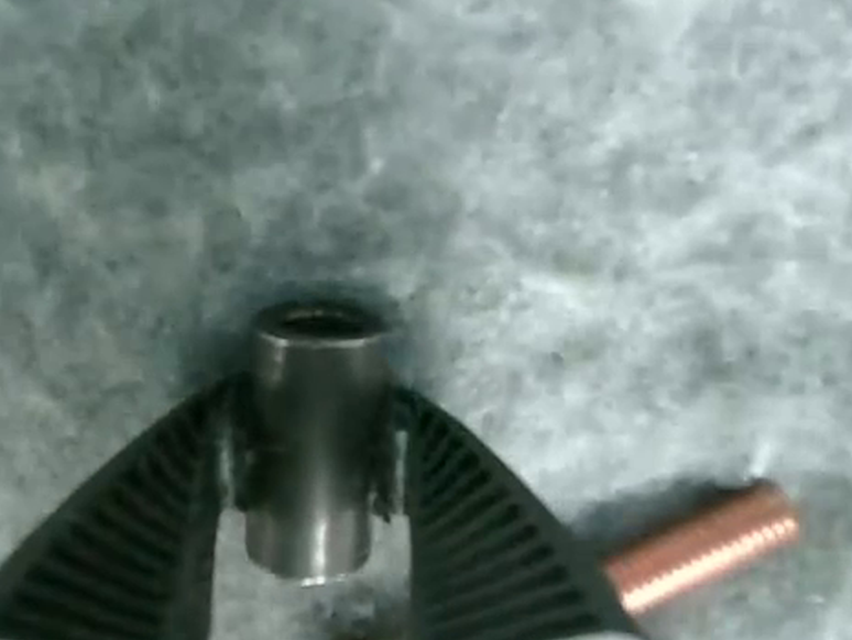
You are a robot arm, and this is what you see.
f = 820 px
[request] Give me a length estimate for the dark sleeve. [mm] Leave out the unit.
[reply] 38
[request] Can you estimate how wide the dark sleeve actually is in mm? Leave out the unit.
[reply] 24
[request] How long would a straight line from the grey mat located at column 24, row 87 to the dark sleeve located at column 317, row 453 be in mm? Leave out the unit.
[reply] 63
[request] Could you estimate how far the dark sleeve is from the camera in mm? Leave out the unit.
[reply] 108
